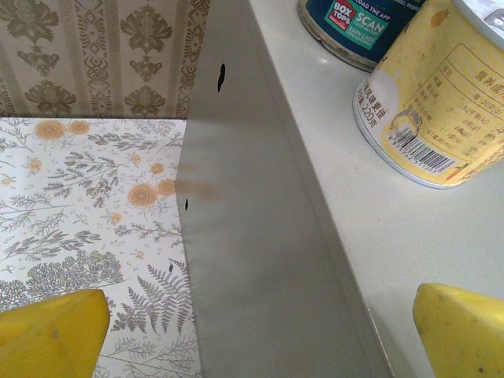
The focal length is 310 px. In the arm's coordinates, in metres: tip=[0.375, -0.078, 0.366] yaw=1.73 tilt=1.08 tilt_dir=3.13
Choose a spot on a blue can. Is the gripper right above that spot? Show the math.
Blue can: pixel (362, 24)
Where the gripper would land: (170, 374)
Error right in the picture ≈ 0.049 m
Error up in the picture ≈ 0.137 m
Picture right, in the arm's axes = (cos(yaw), sin(yaw)) = (cos(1.73), sin(1.73)) = (-0.159, 0.987)
Picture up, in the arm's axes = (-sin(yaw), cos(yaw)) = (-0.987, -0.159)
Move = error right · picture right + error up · picture up = 0.049 · (-0.159, 0.987) + 0.137 · (-0.987, -0.159) = (-0.143, 0.027) m
Target = tip + move = (0.375, -0.078) + (-0.143, 0.027) = (0.232, -0.051) m
Distance to move = √((-0.143)² + 0.027²) = 0.146 m
Lined up (within 0.02 m)? 0.146 ≥ 0.02, so no
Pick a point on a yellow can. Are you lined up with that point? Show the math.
Yellow can: pixel (441, 102)
Where the gripper would land: (170, 374)
Error right in the picture ≈ 0.063 m
Error up in the picture ≈ 0.070 m
Picture right, in the arm's axes = (cos(yaw), sin(yaw)) = (cos(1.73), sin(1.73)) = (-0.159, 0.987)
Picture up, in the arm's axes = (-sin(yaw), cos(yaw)) = (-0.987, -0.159)
Move = error right · picture right + error up · picture up = 0.063 · (-0.159, 0.987) + 0.070 · (-0.987, -0.159) = (-0.079, 0.051) m
Target = tip + move = (0.375, -0.078) + (-0.079, 0.051) = (0.296, -0.027) m
Distance to move = √((-0.079)² + 0.051²) = 0.094 m
Lined up (within 0.02 m)? 0.094 ≥ 0.02, so no
